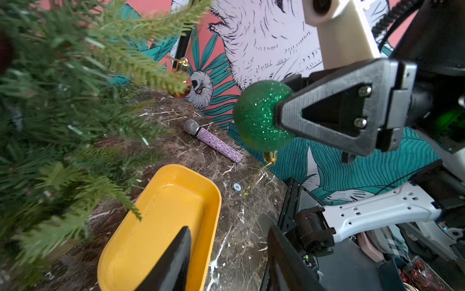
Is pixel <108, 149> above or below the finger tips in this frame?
In the frame, pixel <108, 149> is above the finger tips.
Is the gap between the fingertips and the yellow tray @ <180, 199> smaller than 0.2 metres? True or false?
false
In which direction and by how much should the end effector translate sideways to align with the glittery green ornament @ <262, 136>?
The lateral shift required before the jaws line up with the glittery green ornament @ <262, 136> is 2.5 centimetres to the right.
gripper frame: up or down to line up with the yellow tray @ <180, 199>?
For pointing at the yellow tray @ <180, 199>, the required vertical shift in the tool frame is down.
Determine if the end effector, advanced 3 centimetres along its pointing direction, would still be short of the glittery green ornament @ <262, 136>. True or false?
true
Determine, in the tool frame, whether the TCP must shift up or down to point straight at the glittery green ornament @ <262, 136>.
To aim directly at the glittery green ornament @ <262, 136>, the end effector must shift, in its own frame, up.
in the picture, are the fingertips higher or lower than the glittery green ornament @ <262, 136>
The fingertips are lower in the picture.
